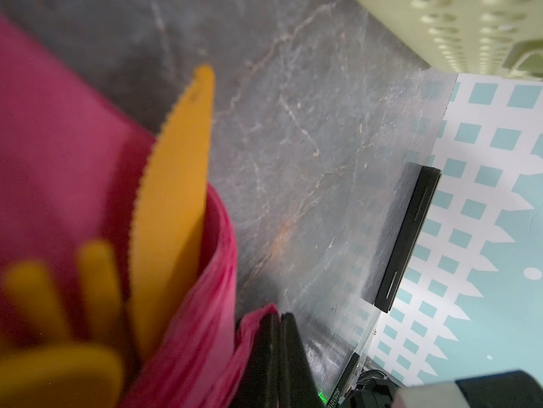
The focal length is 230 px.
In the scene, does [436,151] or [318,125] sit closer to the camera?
[318,125]

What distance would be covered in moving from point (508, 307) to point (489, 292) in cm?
3.4

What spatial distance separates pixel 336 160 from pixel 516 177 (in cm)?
45.8

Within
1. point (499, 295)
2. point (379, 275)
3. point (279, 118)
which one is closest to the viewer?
point (279, 118)

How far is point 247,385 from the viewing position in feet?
0.20

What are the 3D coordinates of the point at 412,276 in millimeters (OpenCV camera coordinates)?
(325, 154, 520)

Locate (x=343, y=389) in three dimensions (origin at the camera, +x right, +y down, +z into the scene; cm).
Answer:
(10.8, 25.8, 34.6)

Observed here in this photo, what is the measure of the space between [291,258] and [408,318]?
0.61 metres

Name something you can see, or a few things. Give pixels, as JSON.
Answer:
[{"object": "serrated knife blade", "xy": [173, 177]}, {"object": "paper napkin", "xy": [35, 141]}, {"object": "spoon bowl", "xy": [35, 374]}]

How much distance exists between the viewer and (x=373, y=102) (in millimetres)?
112

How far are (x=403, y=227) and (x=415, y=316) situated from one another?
11.73 inches

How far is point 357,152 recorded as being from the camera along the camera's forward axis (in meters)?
0.12

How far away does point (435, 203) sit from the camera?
45.0 centimetres

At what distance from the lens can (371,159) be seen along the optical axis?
138 millimetres

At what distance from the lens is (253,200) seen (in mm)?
66

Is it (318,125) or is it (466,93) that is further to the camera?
(466,93)

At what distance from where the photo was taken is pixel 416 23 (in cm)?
7.6

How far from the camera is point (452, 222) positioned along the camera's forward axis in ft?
1.44
